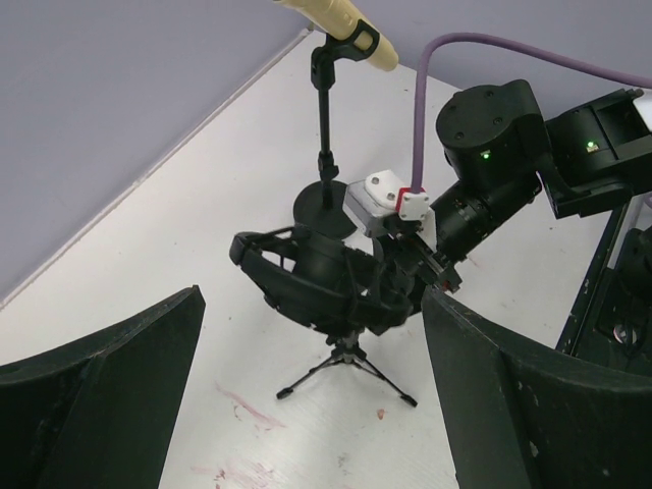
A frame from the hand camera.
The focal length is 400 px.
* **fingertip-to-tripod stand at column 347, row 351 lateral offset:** Right: 32 millimeters
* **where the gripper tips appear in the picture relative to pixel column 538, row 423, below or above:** Above
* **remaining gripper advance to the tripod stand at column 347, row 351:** 154 millimeters
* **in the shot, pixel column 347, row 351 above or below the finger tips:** Below
